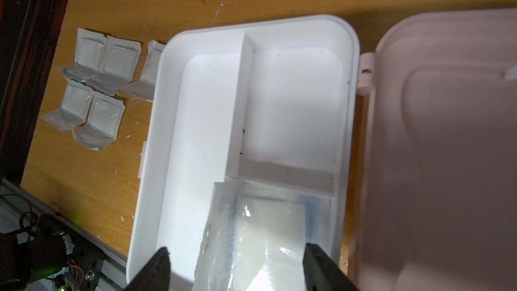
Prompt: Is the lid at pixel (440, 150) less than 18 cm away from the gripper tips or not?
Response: Yes.

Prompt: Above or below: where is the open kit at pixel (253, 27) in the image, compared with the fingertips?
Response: Above.

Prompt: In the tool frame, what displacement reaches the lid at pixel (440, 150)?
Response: Right: 13.1 cm, up: 2.6 cm and forward: 5.1 cm.

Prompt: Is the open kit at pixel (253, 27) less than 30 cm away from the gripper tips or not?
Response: Yes.

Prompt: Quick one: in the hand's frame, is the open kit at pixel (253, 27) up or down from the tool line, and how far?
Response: Up: 9.2 cm.

